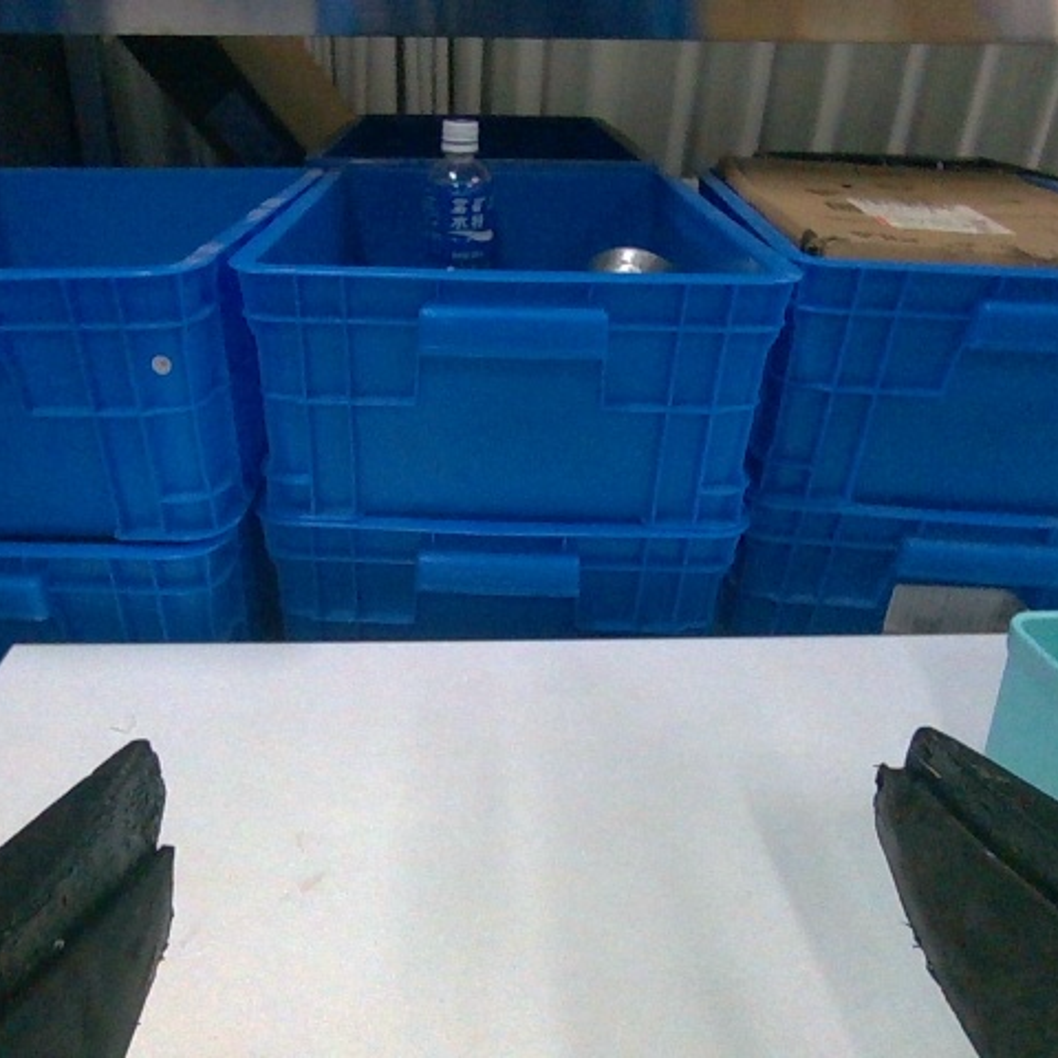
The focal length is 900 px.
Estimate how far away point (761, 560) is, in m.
0.619
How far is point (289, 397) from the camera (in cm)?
52.4
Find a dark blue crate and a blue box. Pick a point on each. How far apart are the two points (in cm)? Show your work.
Dark blue crate: at (962, 386), depth ≈ 54.4 cm
Blue box: at (536, 386), depth ≈ 51.3 cm
Gap in the image plane ≈ 26.3 cm
Depth gap = 54.4 − 51.3 = 3.1 cm
Distance = √(gap in the image plane² + depth gap²) = √(26.3² + 3.1²) = 26.5 cm
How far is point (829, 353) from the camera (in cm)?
54.3
